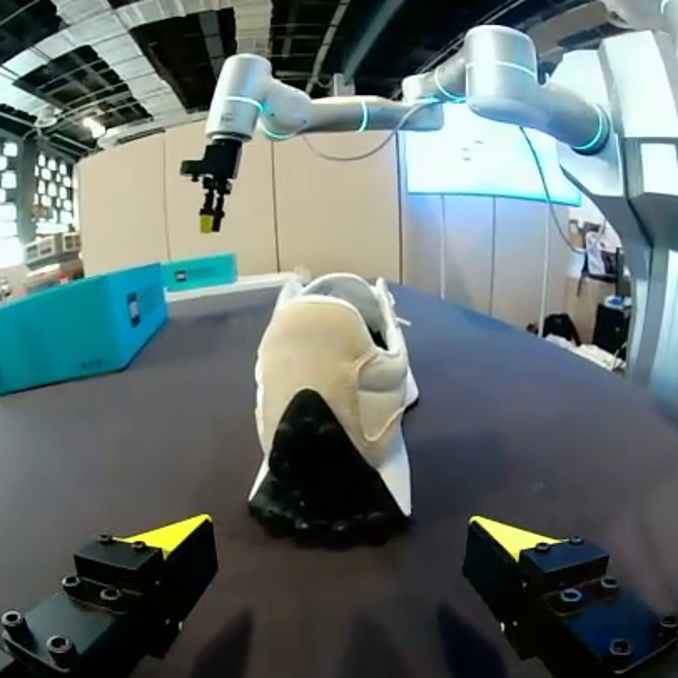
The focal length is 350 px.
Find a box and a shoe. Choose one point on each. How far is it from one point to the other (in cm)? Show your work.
Box: at (80, 329), depth: about 39.5 cm
Shoe: at (336, 384), depth: about 14.7 cm
Gap across the image: about 37.8 cm
Depth gap = 39.5 - 14.7 = 24.8 cm
Total distance = sqrt(gap across the image^2 + depth gap^2) = sqrt(37.8^2 + 24.8^2) = 45.2 cm
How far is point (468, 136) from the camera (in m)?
1.552
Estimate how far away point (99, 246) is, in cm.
204.6
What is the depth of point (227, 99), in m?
0.461
